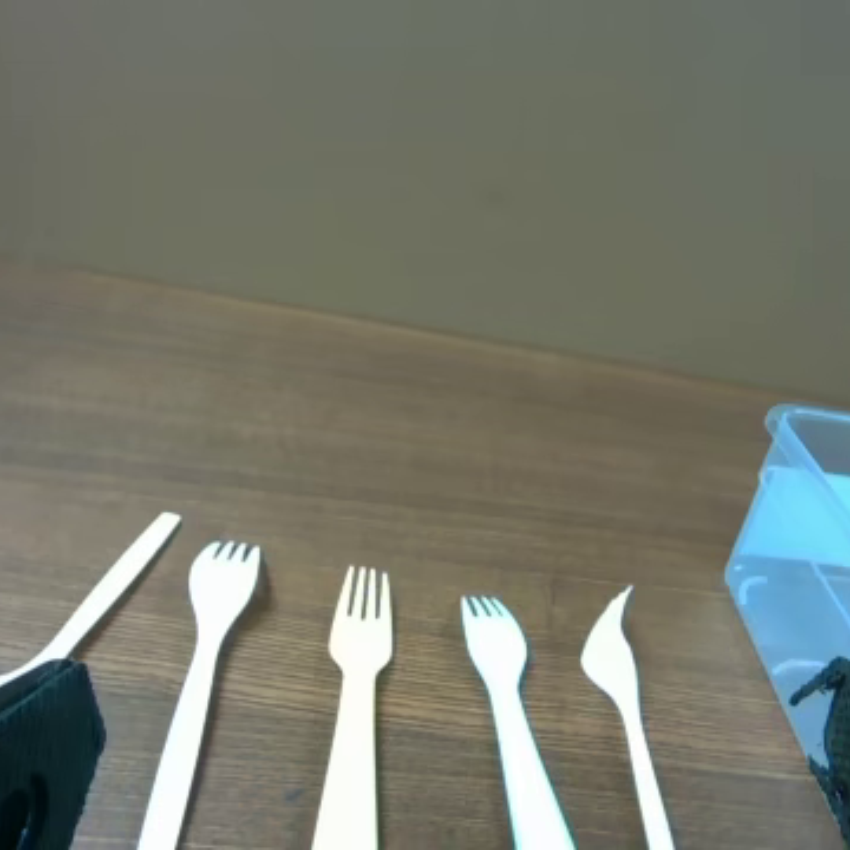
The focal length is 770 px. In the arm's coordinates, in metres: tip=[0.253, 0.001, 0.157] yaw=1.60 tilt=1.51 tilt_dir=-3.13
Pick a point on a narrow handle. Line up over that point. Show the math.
Narrow handle: pixel (348, 782)
Spot straight below the gripper: below the image
Error right in the image ≈ -0.008 m
Error up in the image ≈ 0.103 m
Image right, in the arm's axes = (cos(yaw), sin(yaw)) = (cos(1.60), sin(1.60)) = (-0.029, 1.000)
Image up, in the arm's axes = (-sin(yaw), cos(yaw)) = (-1.000, -0.029)
Move = error right · image right + error up · image up = -0.008 · (-0.029, 1.000) + 0.103 · (-1.000, -0.029) = (-0.103, -0.011) m
Goal = tip + move = (0.253, 0.001) + (-0.103, -0.011) = (0.150, -0.010) m
Distance to move = √((-0.103)² + (-0.011)²) = 0.104 m
Lined up before moving (within 0.02 m)? 0.104 ≥ 0.02, so no
